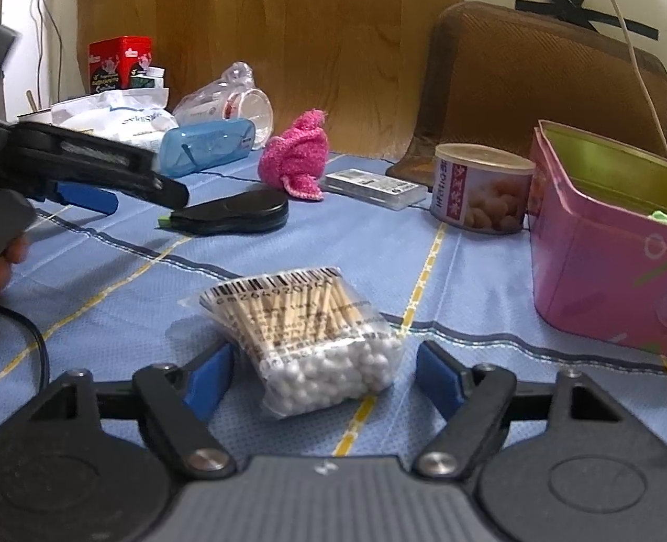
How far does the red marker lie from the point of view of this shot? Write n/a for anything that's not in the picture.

n/a

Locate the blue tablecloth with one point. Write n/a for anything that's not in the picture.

(464, 286)

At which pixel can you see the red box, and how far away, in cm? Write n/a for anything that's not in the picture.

(120, 62), 49.1 cm

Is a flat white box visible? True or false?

true

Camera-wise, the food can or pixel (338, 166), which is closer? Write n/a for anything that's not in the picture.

the food can

